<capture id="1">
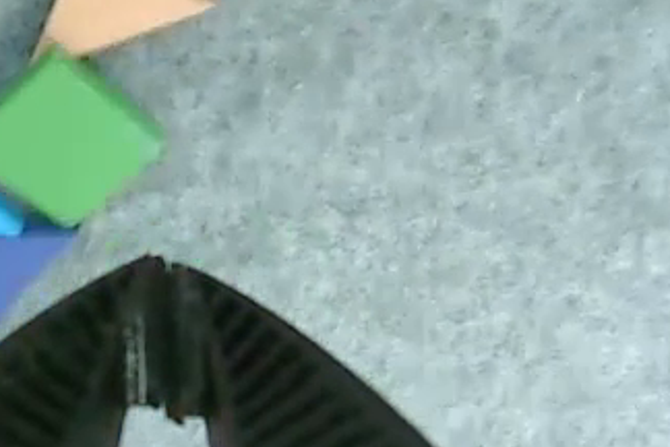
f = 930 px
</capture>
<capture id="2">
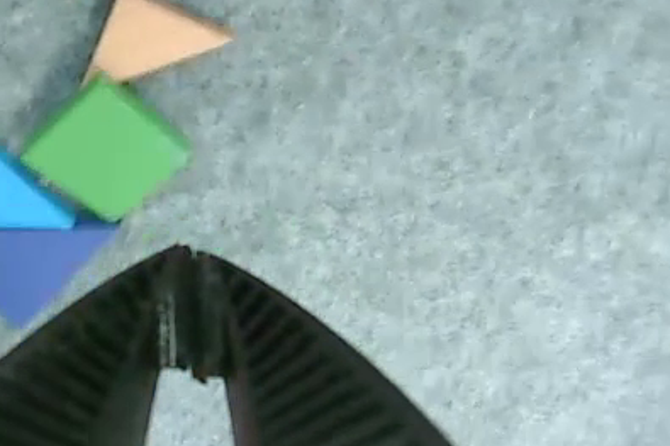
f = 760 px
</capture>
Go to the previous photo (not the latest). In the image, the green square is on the left.
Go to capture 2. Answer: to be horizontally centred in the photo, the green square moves right.
